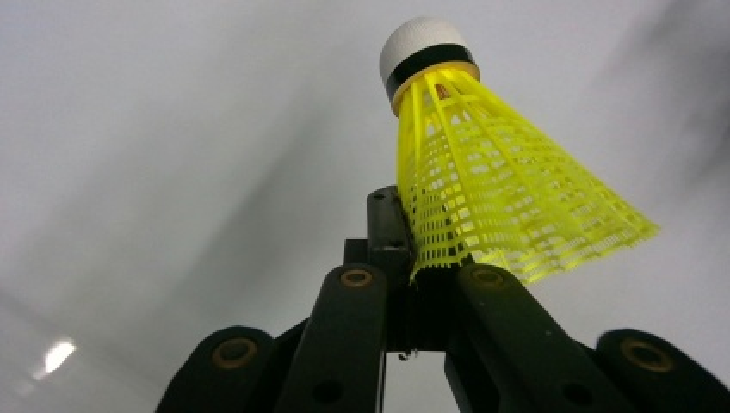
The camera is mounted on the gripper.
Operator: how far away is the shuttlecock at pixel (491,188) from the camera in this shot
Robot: 84 mm
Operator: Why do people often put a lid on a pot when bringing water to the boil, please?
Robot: The lid keeps heat and steam in, so the water boils sooner.
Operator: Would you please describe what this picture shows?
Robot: A black robotic gripper is at a yellow shuttlecock with a white tip, against a plain pale grey surface.
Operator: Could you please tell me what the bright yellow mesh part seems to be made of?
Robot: Plastic, by the look of it
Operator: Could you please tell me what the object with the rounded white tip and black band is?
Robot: A shuttlecock
